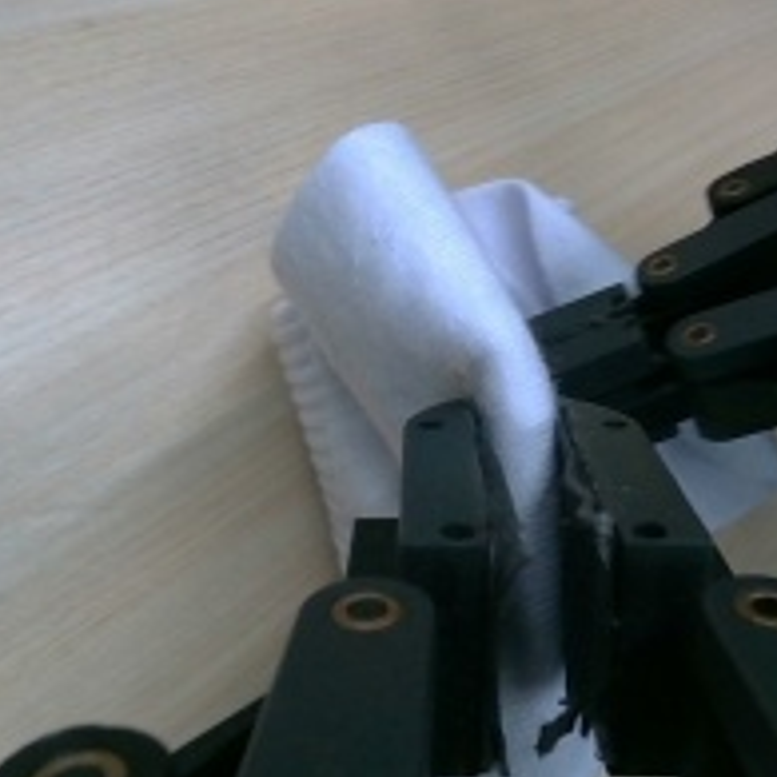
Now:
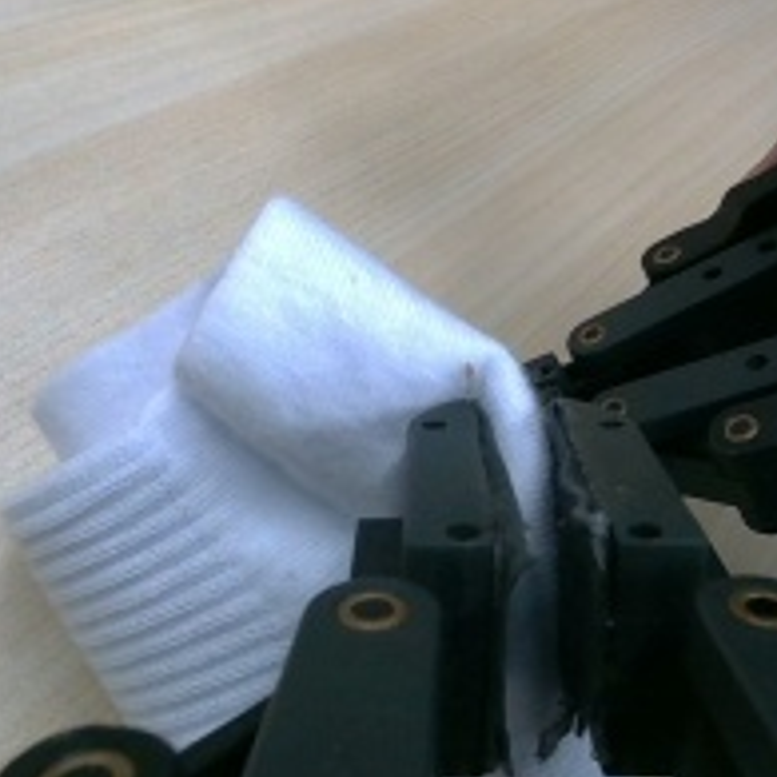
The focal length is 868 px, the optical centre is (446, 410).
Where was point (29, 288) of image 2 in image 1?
[202, 111]
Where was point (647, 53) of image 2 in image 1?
[723, 18]
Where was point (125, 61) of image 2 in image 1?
out of view
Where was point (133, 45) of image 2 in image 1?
out of view
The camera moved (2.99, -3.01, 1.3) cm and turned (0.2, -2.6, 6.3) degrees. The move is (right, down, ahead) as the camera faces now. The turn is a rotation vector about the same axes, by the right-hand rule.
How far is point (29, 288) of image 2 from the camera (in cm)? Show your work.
Same point in image 1: (202, 111)
Lens distortion: small
With the camera's turn undone = (202, 111) rotated by (-0.2, 2.6, -6.3) degrees = (214, 144)
Parallax in x = 214 - 29 = 185 px
Pixels from centre = 214 - 446 = -232 px
Depth = (focal length * move right - pixels from centre * move ahead) / parallax = (868 * 2.99 - (-232) * 1.3) / 185 = (2595.32 - (-301.6)) / 185 = 2896.92 / 185 = 15.7 cm
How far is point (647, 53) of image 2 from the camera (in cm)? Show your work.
Same point in image 1: (723, 18)
Lens distortion: small
With the camera's turn undone = (723, 18) rotated by (-0.2, 2.6, -6.3) degrees = (721, -15)
Parallax in x = 721 - 647 = 74 px
Pixels from centre = 721 - 446 = 275 px
Depth = (focal length * move right - pixels from centre * move ahead) / parallax = (868 * 2.99 - 275 * 1.3) / 74 = (2595.32 - 357.5) / 74 = 2237.82 / 74 = 30.2 cm
